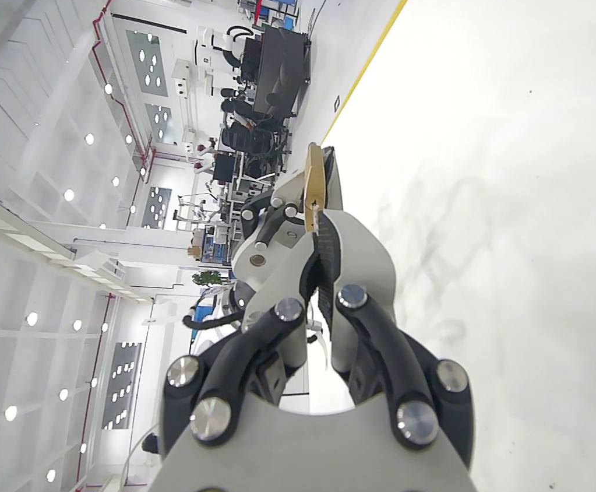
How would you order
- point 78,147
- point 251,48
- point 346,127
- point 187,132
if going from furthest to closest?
point 187,132
point 78,147
point 251,48
point 346,127

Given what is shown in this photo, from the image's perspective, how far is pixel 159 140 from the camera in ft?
19.363

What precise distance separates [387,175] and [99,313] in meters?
6.842

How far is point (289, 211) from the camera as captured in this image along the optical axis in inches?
7.60

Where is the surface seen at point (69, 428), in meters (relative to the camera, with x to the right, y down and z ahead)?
(-4.079, 3.267, 4.946)

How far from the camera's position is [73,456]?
15.837 ft

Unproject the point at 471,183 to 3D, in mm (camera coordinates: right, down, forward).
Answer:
(139, -50, 211)

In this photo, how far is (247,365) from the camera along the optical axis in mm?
73

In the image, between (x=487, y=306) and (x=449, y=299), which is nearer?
(x=487, y=306)

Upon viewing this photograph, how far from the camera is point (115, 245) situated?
4624 millimetres

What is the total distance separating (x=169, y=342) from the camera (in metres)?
5.805

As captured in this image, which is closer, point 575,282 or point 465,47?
point 575,282

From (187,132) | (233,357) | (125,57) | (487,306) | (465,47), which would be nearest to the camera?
(233,357)

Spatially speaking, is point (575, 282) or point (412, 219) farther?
point (412, 219)

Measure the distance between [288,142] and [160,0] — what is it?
312.6cm

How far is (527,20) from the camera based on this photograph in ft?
0.541

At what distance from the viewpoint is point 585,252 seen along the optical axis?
135 mm

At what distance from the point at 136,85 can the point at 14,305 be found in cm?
415.8

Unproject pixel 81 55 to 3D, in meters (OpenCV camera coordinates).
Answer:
(-2.919, -2.561, 3.520)

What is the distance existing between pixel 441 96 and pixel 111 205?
6492mm

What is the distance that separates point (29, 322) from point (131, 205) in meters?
2.923

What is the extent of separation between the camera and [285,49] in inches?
141.69

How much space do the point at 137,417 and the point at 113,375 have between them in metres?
0.917
